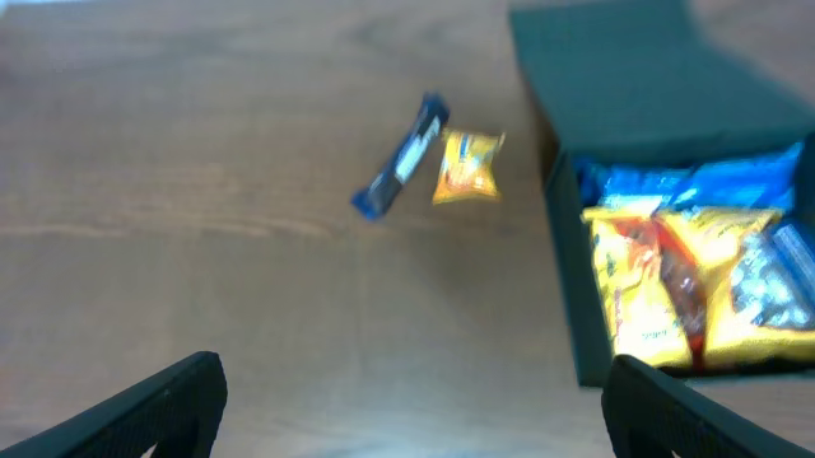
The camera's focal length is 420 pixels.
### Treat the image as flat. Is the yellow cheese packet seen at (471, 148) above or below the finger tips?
Above.

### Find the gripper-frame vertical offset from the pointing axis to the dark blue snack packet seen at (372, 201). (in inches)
Down 3.0 in.

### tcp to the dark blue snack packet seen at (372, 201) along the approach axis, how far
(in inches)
About 11.4 in.

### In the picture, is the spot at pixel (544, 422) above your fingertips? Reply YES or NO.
NO.

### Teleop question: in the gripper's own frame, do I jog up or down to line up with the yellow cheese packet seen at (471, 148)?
Down.

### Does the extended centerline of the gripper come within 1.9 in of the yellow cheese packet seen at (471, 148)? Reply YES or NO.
NO.

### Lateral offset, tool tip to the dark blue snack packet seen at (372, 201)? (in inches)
Left 1.4 in.

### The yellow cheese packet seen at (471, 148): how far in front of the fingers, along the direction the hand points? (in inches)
About 12.3 in.

